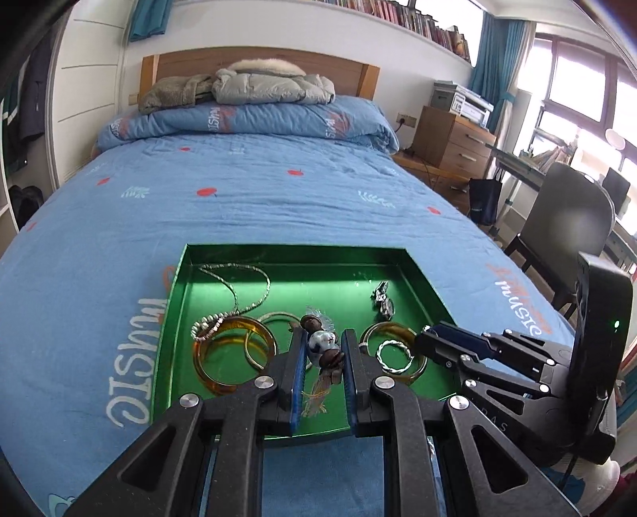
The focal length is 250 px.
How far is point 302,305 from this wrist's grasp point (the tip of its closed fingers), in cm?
14.1

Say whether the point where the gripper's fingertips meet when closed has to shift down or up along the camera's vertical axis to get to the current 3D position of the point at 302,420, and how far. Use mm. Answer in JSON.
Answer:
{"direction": "down", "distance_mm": 88}

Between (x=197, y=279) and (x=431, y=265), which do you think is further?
(x=431, y=265)

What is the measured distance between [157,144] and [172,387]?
3.154 feet

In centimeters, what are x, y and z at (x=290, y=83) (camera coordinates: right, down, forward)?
(-15.4, -86.3, 88.0)

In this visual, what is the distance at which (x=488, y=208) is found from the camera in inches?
54.60

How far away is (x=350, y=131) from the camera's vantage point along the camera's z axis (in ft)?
3.46

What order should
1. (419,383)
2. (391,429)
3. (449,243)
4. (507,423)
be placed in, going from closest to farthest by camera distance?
1. (391,429)
2. (507,423)
3. (419,383)
4. (449,243)

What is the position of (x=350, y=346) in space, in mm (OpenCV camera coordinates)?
(11, 33, 102)

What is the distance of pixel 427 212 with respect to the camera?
583 millimetres

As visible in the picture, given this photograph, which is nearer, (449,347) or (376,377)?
(376,377)

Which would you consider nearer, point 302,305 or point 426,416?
point 426,416

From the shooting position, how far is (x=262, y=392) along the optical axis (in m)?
0.07

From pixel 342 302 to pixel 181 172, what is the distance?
529mm

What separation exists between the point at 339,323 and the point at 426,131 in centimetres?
182.2

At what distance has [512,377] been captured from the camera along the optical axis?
0.339 ft

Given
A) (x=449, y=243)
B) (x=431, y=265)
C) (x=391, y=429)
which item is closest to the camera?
(x=391, y=429)

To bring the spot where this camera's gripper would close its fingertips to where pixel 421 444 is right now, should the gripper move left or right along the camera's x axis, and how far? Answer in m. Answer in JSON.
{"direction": "right", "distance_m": 0.025}

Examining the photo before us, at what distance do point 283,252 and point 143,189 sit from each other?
0.40 meters

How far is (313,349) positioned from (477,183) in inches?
71.36

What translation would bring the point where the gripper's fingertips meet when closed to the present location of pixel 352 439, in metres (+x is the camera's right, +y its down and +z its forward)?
(0.023, 0.104, 0.035)

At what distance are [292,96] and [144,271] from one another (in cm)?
102.3

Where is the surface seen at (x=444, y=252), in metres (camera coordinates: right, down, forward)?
(0.234, -0.035, 0.437)

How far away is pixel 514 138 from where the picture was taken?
1311 mm

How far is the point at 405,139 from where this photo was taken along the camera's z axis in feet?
5.41

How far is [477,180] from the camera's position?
1.40 m

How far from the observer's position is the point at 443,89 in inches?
49.24
